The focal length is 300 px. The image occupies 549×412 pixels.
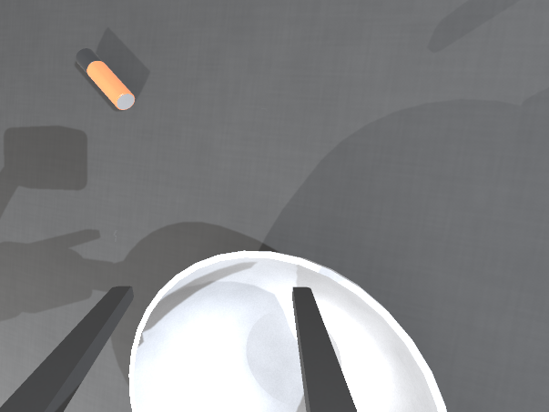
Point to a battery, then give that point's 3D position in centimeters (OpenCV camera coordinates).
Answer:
(105,79), at (-11.6, -8.6, 20.6)

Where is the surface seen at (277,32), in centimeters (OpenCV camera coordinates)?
(0.1, -10.4, 18.2)

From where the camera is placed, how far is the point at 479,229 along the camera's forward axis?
0.507 feet

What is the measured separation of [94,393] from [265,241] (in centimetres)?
19.6

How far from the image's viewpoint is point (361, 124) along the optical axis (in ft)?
0.557

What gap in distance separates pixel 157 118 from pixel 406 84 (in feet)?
0.519

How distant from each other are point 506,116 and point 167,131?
7.70 inches

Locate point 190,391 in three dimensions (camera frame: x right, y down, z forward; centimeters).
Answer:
(-5.0, 11.2, 18.0)

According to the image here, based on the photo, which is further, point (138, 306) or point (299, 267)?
point (138, 306)

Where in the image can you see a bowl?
(249, 349)

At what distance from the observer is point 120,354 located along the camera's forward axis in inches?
9.03

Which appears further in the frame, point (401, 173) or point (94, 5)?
point (94, 5)

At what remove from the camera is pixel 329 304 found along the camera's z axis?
0.170 meters

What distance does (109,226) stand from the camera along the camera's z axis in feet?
0.747

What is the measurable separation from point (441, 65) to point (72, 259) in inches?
11.23

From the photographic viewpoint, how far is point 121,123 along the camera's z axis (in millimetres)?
220

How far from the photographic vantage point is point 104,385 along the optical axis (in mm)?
236

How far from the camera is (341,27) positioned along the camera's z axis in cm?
17.1
